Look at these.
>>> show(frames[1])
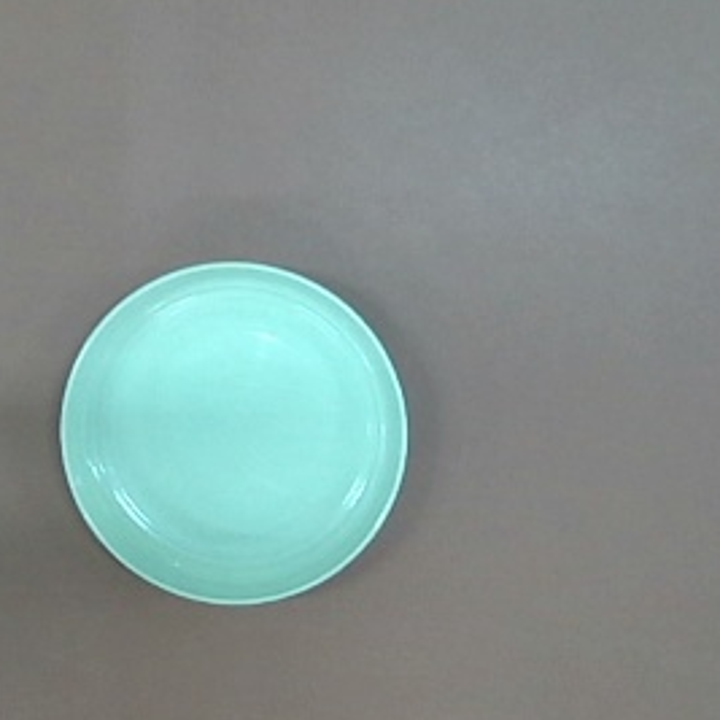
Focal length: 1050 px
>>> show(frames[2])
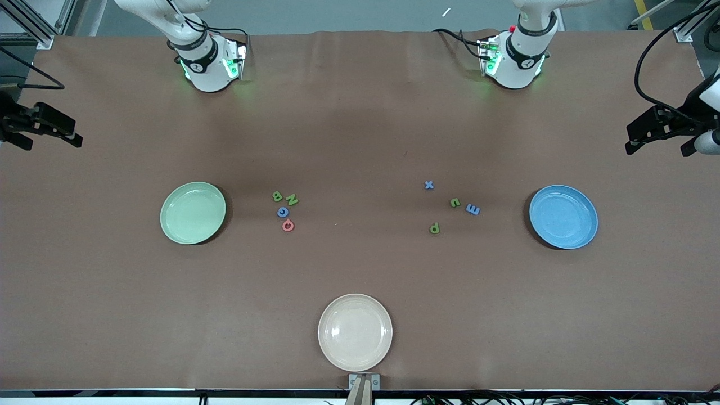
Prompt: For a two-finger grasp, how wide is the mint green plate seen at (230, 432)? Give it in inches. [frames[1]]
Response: 7.8in.

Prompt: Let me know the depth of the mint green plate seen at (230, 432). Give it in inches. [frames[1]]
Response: 24.3in.

